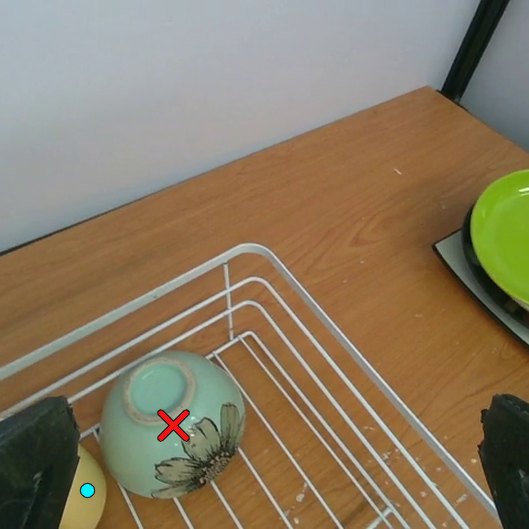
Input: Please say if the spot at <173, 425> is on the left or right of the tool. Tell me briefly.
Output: Left!
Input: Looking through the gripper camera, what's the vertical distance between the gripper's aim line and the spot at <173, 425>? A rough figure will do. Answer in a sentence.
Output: The spot at <173, 425> is 16cm down.
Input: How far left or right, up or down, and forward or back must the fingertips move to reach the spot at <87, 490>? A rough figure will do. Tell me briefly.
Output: 13cm to the left, 19cm down and 13cm forward, gripper frame.
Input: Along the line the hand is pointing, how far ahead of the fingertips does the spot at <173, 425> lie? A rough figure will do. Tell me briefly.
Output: Looks like 16cm.
